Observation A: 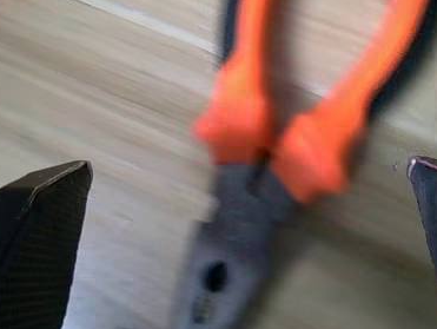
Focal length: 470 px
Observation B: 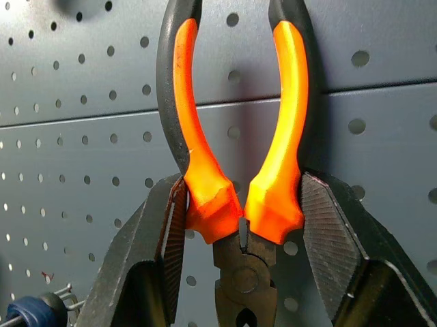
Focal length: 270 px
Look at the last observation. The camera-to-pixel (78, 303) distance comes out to 6.9 inches.
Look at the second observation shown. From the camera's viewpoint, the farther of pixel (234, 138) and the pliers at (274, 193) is pixel (234, 138).
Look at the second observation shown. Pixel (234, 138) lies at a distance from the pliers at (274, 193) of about 1.8 inches.
